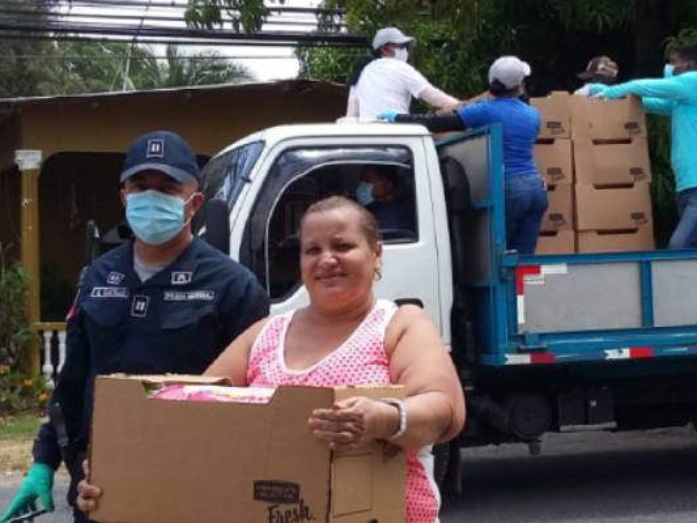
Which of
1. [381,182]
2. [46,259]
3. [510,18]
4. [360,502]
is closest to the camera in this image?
[360,502]

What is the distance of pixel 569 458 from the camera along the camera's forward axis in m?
9.95

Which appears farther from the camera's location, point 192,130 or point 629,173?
point 192,130

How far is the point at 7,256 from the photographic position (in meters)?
16.6

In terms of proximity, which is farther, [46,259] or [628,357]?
[46,259]

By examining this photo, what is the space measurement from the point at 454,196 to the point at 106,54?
113 feet

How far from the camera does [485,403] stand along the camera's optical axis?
737 centimetres

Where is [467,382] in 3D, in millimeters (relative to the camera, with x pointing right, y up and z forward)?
(649, -659, 7244)

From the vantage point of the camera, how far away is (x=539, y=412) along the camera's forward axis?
7455mm

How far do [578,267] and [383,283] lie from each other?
104cm

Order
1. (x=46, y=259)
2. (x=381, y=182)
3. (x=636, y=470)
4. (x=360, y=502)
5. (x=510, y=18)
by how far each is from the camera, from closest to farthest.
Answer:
1. (x=360, y=502)
2. (x=381, y=182)
3. (x=636, y=470)
4. (x=510, y=18)
5. (x=46, y=259)

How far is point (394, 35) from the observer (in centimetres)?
793

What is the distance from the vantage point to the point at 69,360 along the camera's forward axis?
3.45 metres

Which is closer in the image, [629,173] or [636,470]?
[629,173]

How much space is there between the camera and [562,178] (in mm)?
7516

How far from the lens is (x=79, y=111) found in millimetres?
13988

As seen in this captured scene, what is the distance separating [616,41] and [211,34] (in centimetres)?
652

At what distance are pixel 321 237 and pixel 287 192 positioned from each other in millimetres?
4179

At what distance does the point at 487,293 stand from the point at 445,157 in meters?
0.81

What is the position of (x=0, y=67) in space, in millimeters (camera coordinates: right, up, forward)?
(-9087, 5073, 34836)

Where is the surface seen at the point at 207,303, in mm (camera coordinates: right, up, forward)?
(-348, -105, 3283)

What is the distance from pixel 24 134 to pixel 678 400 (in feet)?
26.7

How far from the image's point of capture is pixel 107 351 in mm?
3324
